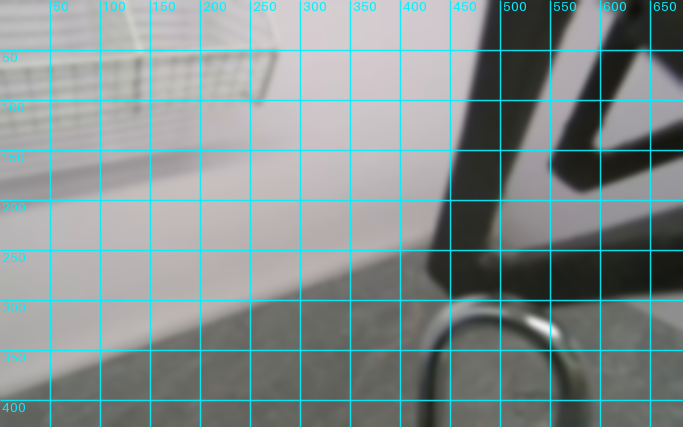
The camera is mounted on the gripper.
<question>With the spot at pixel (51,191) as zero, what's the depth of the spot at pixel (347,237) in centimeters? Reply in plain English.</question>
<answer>It's 22.5 cm farther away.</answer>
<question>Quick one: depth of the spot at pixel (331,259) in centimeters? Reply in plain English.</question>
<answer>The spot at pixel (331,259) sits about 72.3 cm away.</answer>
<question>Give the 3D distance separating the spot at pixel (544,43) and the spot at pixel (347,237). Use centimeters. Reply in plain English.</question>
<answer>roughly 67.1 cm</answer>
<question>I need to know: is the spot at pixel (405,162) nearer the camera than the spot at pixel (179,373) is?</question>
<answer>no</answer>
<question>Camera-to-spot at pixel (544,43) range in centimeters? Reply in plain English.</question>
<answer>The depth is 7.1 cm.</answer>
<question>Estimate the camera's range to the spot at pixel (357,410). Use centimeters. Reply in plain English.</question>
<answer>47.9 cm.</answer>
